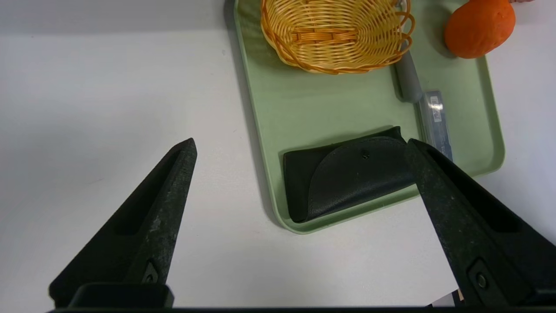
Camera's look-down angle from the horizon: 69 deg
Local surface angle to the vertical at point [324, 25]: 79 deg
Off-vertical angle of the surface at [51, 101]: 90 deg
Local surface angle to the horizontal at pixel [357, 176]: 11 deg
